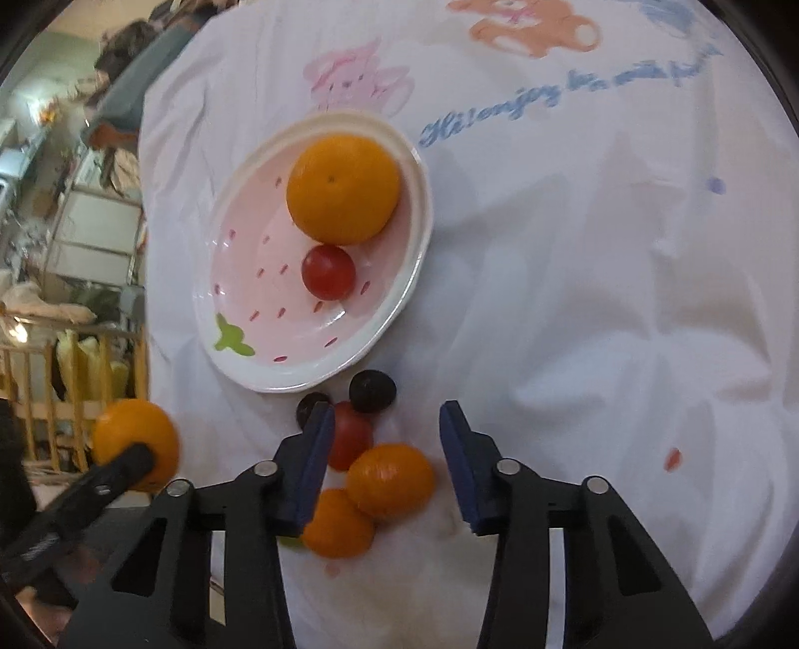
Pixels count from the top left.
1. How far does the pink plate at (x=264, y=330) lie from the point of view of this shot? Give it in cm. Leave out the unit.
20.6
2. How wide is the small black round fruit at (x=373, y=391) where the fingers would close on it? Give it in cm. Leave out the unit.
2.5
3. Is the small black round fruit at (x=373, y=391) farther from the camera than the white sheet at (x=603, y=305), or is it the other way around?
small black round fruit
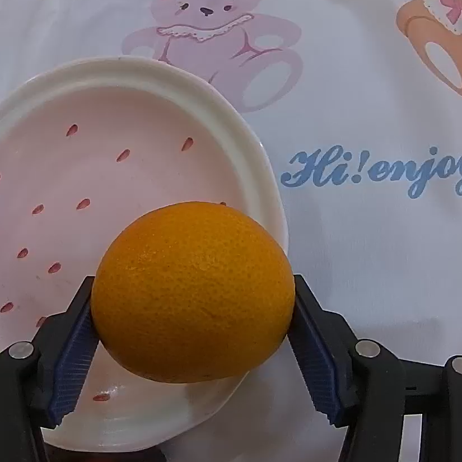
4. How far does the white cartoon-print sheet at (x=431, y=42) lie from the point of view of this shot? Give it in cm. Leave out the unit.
14.3
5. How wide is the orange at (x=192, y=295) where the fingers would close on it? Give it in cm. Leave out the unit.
5.8
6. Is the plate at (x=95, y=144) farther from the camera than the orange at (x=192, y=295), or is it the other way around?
plate
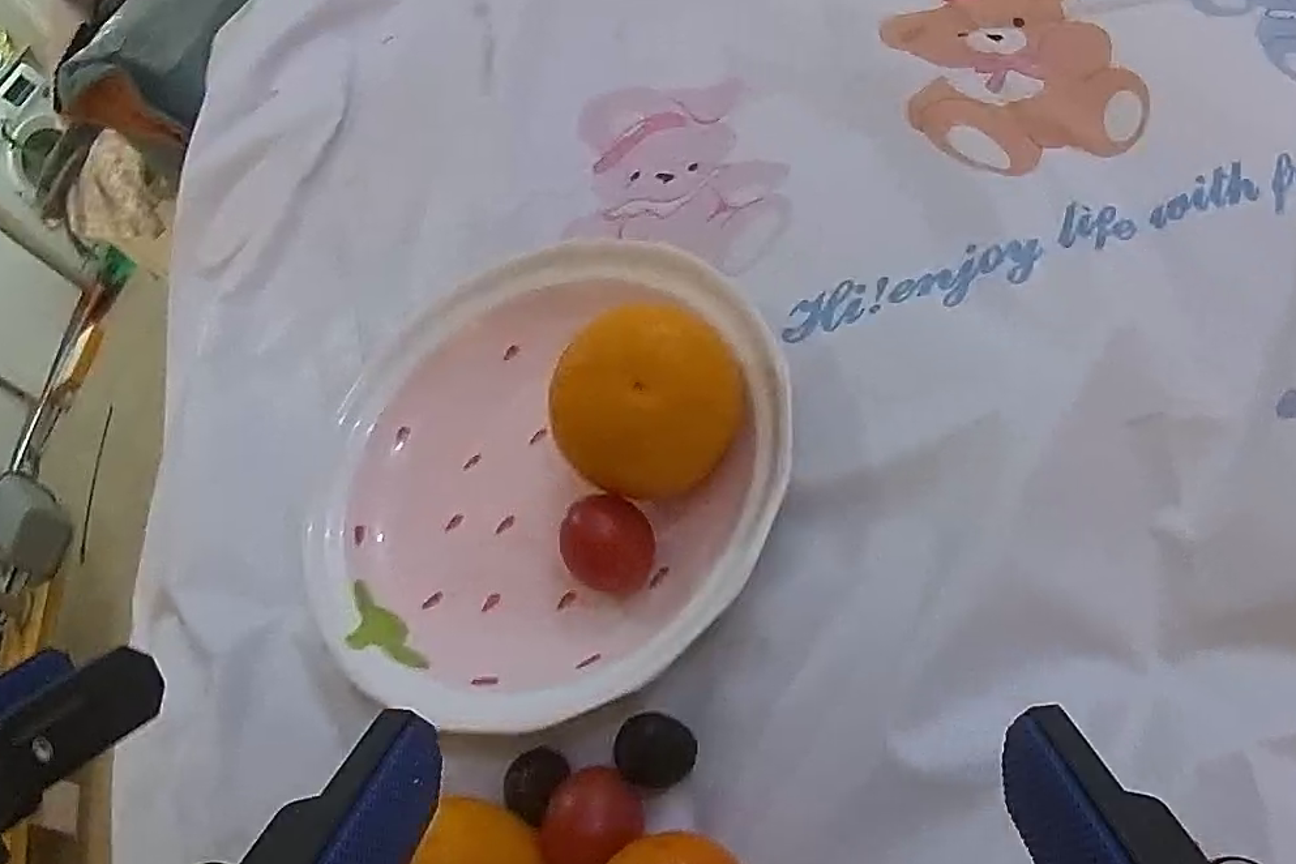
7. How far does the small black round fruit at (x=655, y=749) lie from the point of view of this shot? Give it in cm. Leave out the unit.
22.9
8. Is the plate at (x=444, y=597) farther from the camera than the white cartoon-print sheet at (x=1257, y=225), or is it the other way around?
plate
